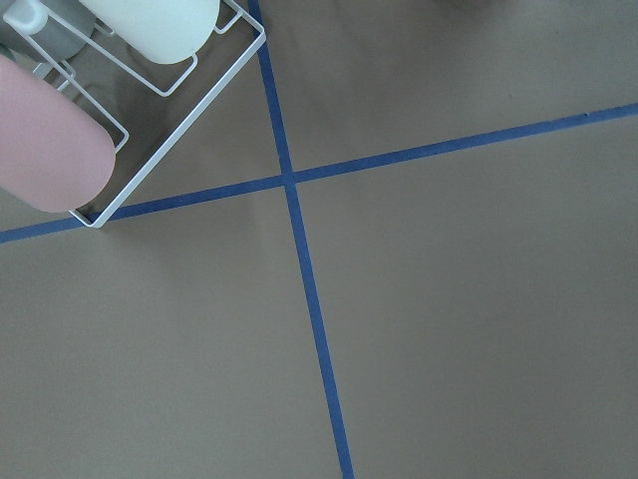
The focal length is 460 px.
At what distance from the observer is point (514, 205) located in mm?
398

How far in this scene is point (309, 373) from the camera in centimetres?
39.2

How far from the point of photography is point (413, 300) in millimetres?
395

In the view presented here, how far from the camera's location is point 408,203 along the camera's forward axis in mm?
399

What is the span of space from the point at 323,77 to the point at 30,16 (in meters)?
0.222

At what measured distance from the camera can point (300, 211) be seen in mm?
400

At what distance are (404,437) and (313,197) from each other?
217 millimetres

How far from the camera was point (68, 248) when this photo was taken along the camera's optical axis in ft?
1.309

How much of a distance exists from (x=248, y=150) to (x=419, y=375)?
0.241m

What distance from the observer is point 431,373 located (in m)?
0.391

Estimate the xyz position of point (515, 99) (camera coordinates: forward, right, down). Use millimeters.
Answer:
(403, 171, -124)

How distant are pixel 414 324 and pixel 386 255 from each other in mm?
63

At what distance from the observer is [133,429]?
1.280 ft

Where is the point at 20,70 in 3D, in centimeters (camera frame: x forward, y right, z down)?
(27.4, -17.8, -10.2)

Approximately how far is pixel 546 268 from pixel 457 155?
12.3 cm

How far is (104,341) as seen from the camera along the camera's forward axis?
39.4 centimetres

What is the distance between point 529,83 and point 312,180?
0.208 metres

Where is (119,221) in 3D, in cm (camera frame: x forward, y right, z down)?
(40.0, -17.3, -1.8)
